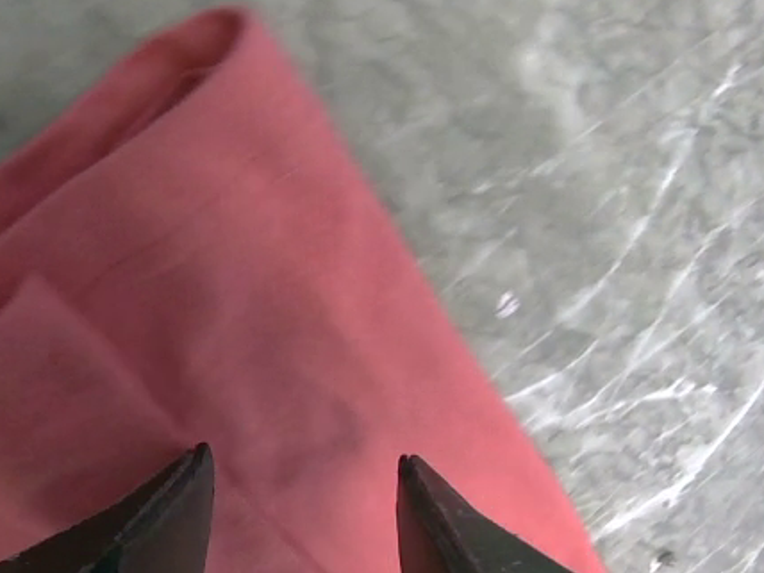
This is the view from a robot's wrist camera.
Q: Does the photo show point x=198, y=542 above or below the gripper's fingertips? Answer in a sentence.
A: Point x=198, y=542 appears below the gripper's fingertips in the photo.
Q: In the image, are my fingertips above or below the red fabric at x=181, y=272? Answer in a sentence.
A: The fingertips appear below the red fabric at x=181, y=272 in the image.
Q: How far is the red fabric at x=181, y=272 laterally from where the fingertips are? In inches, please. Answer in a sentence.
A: The left/right gap between the gripper fingers and the red fabric at x=181, y=272 measures 0.9 inches left.
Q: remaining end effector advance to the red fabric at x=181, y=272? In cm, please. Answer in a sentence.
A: Ignoring sideways offset, the red fabric at x=181, y=272 is ahead of the fingertips along the approach axis by 2.0 centimeters.
